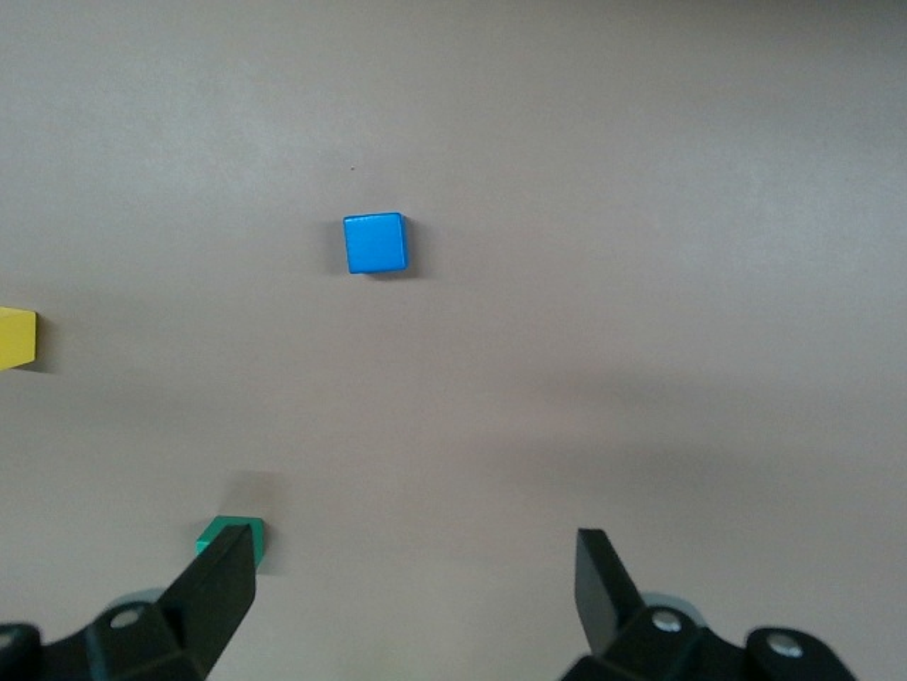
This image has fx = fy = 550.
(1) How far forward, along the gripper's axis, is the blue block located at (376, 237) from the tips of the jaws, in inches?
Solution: 12.9 inches in the pointing direction.
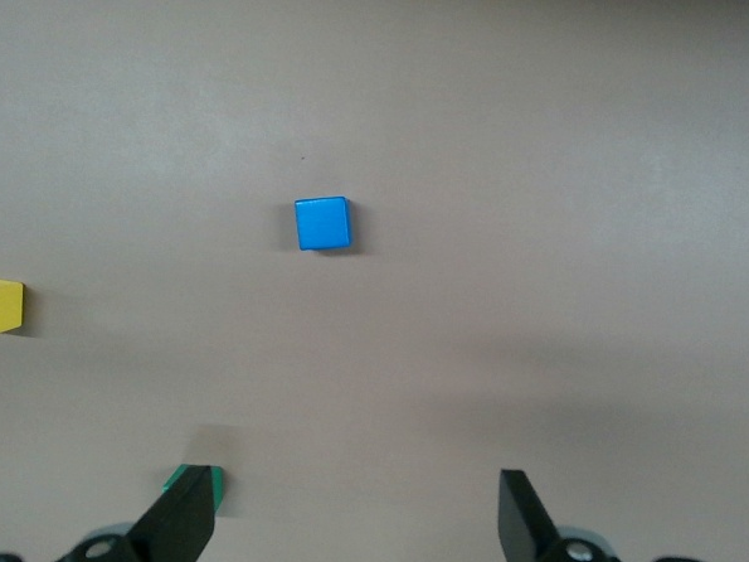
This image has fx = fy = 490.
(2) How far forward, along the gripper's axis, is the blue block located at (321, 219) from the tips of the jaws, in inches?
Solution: 13.0 inches in the pointing direction.
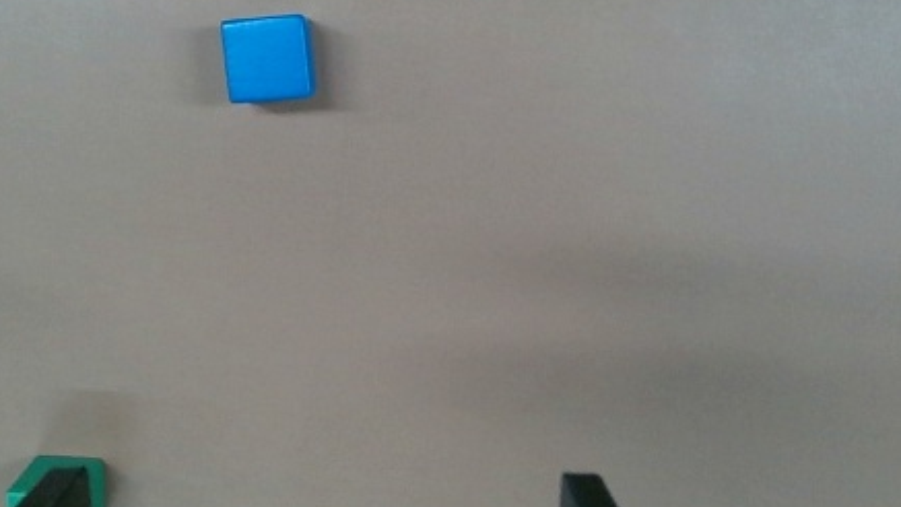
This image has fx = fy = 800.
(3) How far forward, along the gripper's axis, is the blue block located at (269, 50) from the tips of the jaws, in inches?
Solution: 12.9 inches in the pointing direction.
